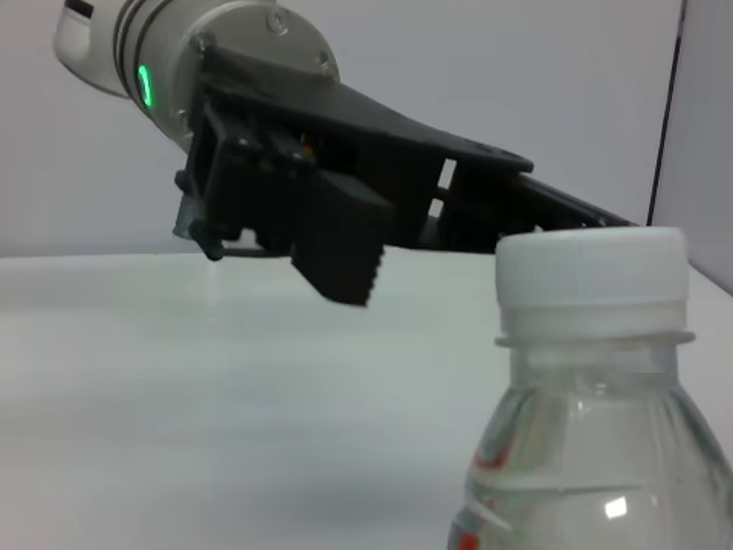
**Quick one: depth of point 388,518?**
45.9 cm.

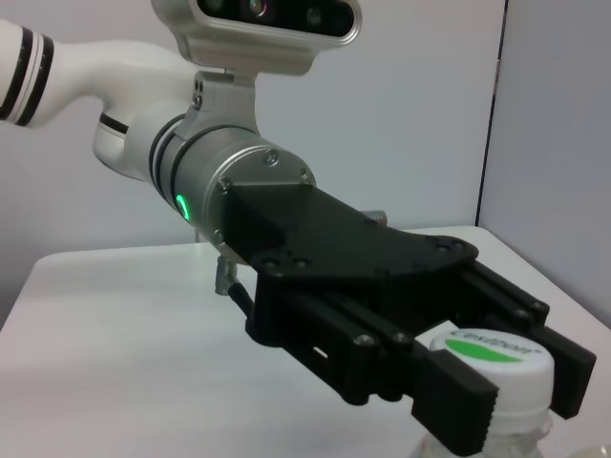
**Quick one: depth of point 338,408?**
47.2 cm.

